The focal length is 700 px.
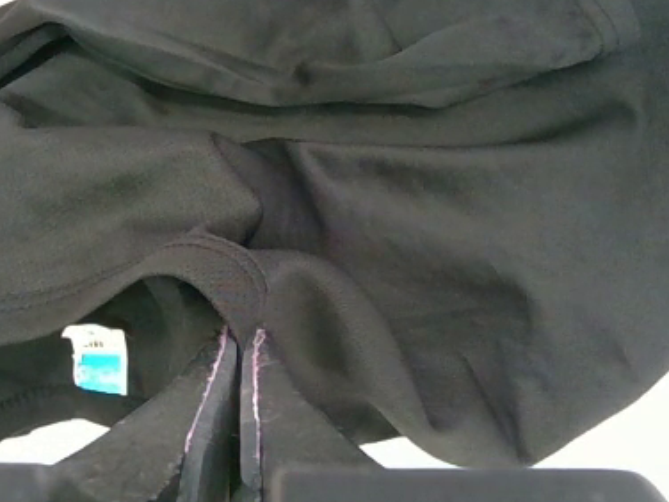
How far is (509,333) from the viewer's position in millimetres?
278

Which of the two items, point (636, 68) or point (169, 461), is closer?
point (169, 461)

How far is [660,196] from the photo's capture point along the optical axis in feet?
0.951

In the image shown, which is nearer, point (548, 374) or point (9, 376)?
point (9, 376)

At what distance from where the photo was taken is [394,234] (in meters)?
0.279

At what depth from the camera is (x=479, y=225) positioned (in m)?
0.282

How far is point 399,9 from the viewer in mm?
299

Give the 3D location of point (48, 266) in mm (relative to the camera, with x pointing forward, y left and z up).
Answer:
(226, 96, -5)

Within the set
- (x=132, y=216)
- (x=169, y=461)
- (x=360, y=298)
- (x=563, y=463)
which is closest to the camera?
(x=169, y=461)

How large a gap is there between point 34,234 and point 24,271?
0.013 metres

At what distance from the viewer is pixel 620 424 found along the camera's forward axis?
0.289 meters

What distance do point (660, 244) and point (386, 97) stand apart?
12.3 cm

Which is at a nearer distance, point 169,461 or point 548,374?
point 169,461

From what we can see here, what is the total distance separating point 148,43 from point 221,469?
0.740 feet

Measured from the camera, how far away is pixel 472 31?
0.291 metres

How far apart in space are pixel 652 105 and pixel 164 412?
26.4 centimetres

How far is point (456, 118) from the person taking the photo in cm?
29.5

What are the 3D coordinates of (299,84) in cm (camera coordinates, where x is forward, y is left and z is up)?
(28.3, 1.4, 6.7)

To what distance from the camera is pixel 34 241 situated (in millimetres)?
227

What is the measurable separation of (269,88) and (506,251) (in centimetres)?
11.4

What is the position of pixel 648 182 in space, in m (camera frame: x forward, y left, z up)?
(0.291, -0.125, 0.027)

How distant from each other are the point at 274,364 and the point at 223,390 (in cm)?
1.6

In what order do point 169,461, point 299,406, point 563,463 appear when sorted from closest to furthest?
point 169,461
point 299,406
point 563,463
